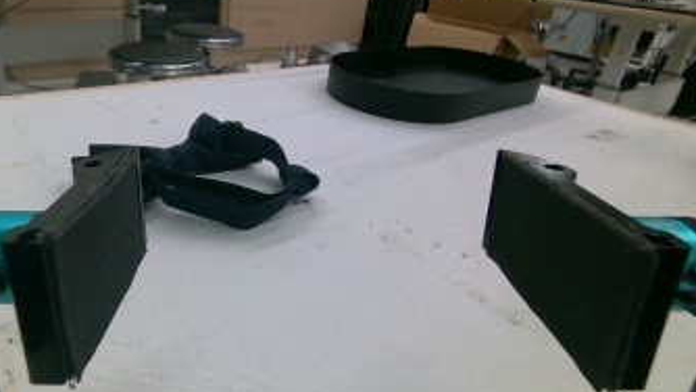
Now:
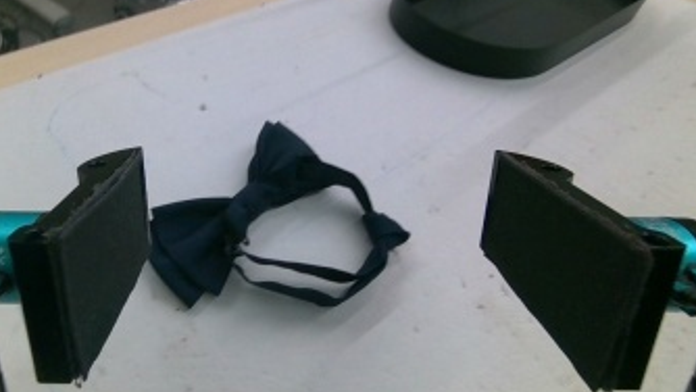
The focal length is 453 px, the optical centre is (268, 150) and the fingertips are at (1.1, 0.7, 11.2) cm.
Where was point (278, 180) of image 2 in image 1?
[205, 142]
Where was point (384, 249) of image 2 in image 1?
[294, 187]
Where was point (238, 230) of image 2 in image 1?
[164, 166]
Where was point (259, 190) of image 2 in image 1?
[188, 147]
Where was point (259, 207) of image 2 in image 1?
[186, 158]
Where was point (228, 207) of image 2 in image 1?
[159, 153]
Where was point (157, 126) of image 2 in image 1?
[113, 128]
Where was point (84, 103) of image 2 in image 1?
[52, 113]
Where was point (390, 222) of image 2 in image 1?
[302, 168]
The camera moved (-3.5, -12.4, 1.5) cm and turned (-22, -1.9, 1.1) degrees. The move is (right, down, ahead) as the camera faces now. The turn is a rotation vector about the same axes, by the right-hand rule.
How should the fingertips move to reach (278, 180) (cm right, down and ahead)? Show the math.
Match in image 1: (205, 142)
Lens distortion: small
Without the rotation = (205, 142) rotated by (22, 1.9, -1.1) degrees = (214, -41)
Shift in y = -41 − 180 = -221 px
Pixels from centre = -41 − 150 = -191 px
Depth = (focal length × move down − pixels from centre × move ahead) / shift = (453 × (-12.4) − (-191) × 1.5) / (-221) = (-5617.2 − (-286.5)) / (-221) = -5330.7 / (-221) = 24.1 cm
Right of the camera = (x − centre x) × depth / focal length = (278 − 268) × 24.1 / 453 = 0.5 cm
Down from the camera = (y − centre y) × depth / focal length = (180 − 150) × 24.1 / 453 = 1.6 cm
Offset = (right, down, depth) − fingertips = (0.5, 1.6, 24.1) − (1.1, 0.7, 11.2) = (-0.6, 0.9, 12.9) cm
Would the fingertips close on that exact spot? no
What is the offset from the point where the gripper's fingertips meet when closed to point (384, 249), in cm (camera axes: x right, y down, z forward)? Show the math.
Match in image 1: (294, 187)
Lens distortion: small
Without the rotation = (294, 187) rotated by (22, 1.9, -1.1) degrees = (310, 8)
Shift in y = 8 − 249 = -241 px
Pixels from centre = 8 − 150 = -142 px
Depth = (focal length × move down − pixels from centre × move ahead) / shift = (453 × (-12.4) − (-142) × 1.5) / (-241) = (-5617.2 − (-213)) / (-241) = -5404.2 / (-241) = 22.4 cm
Right of the camera = (x − centre x) × depth / focal length = (384 − 268) × 22.4 / 453 = 5.7 cm
Down from the camera = (y − centre y) × depth / focal length = (249 − 150) × 22.4 / 453 = 4.9 cm
Offset = (right, down, depth) − fingertips = (5.7, 4.9, 22.4) − (1.1, 0.7, 11.2) = (4.6, 4.2, 11.2) cm
Would the fingertips close on that exact spot? no
